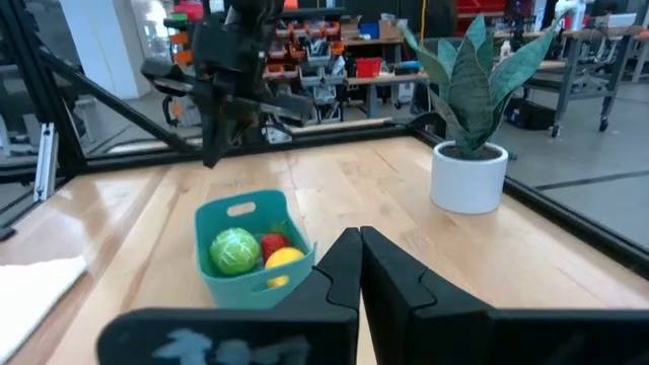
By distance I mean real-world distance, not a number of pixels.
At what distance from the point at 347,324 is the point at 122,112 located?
718mm

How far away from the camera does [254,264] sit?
0.341 metres

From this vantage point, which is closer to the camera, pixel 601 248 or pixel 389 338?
pixel 389 338

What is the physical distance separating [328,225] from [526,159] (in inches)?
109.12

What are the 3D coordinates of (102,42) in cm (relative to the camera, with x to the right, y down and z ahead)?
(-296.4, -187.9, 431.2)

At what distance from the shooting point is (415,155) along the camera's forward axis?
64.3 cm

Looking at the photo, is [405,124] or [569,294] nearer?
[569,294]

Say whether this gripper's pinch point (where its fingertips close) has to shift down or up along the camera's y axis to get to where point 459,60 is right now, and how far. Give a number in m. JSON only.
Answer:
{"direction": "up", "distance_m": 0.152}

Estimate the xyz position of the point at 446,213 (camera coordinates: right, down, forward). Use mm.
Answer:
(161, 40, 441)

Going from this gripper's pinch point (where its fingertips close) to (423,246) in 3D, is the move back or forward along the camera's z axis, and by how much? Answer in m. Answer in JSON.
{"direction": "forward", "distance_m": 0.272}

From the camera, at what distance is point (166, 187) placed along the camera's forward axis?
1.888ft

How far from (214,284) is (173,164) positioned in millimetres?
486

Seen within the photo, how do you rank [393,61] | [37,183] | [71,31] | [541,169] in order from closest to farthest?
[37,183] < [541,169] < [393,61] < [71,31]

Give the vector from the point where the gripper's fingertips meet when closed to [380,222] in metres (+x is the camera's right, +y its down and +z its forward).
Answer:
(0.061, 0.032, 0.322)

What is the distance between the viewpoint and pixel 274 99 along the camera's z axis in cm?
36.1

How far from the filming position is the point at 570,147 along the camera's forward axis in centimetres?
285.1

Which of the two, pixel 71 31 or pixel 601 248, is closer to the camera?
pixel 601 248

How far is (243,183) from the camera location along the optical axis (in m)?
0.571

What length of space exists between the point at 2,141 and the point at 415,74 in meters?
3.150

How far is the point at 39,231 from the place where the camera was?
1.497ft

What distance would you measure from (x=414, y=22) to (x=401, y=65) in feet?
4.787

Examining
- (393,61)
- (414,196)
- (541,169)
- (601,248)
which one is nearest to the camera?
(601,248)

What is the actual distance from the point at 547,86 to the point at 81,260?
3956mm

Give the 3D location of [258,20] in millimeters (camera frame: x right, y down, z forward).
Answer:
(-69, -164, 328)

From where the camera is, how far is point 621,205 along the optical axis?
1953 mm

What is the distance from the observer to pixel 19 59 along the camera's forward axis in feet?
1.810

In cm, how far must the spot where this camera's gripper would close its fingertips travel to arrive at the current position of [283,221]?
27.8
